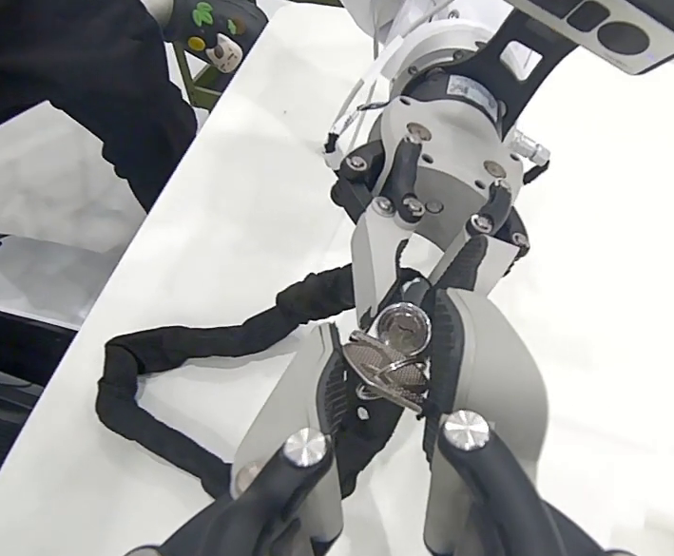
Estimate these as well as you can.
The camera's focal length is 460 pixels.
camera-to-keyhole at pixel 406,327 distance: 12.6 cm
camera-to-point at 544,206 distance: 37.6 cm
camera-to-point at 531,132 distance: 42.6 cm
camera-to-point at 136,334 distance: 31.2 cm
